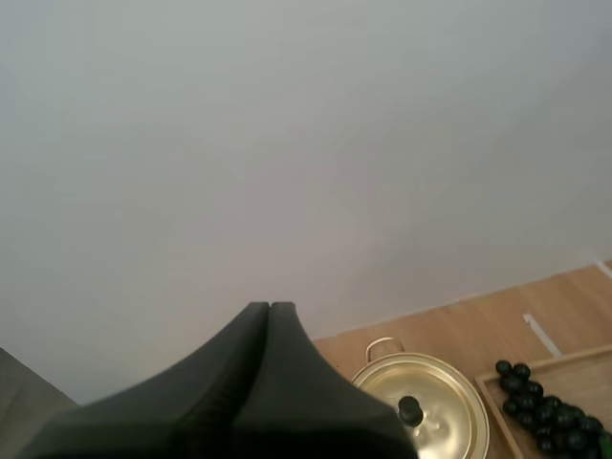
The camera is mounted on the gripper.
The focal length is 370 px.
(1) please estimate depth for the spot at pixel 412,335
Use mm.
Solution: It's 613 mm away.
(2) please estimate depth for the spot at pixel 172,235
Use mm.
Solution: It's 479 mm away.
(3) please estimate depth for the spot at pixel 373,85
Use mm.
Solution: It's 403 mm away.
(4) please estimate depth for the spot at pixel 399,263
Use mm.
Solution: It's 573 mm away.
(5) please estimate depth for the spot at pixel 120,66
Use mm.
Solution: It's 350 mm away.
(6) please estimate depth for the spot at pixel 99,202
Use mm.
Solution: It's 432 mm away.
